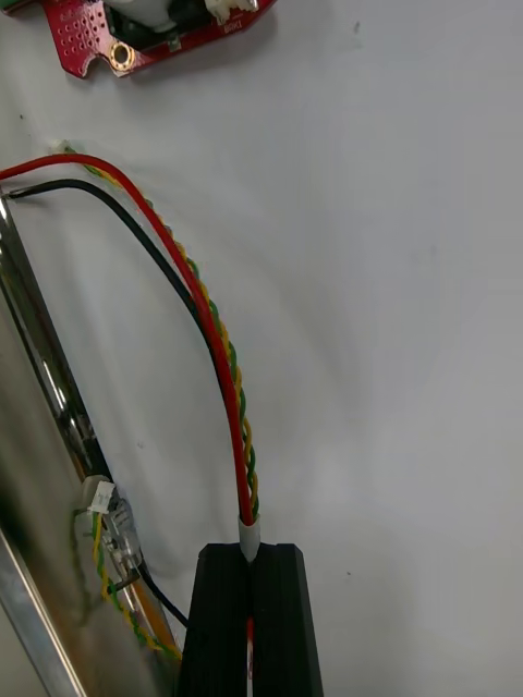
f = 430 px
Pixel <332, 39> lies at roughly 3.6 inches from the camera.
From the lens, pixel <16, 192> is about 4.1 inches away.
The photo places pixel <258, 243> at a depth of 4.1 inches.
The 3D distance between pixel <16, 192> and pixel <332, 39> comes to 3.2 inches.
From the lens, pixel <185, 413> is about 4.7 inches away.
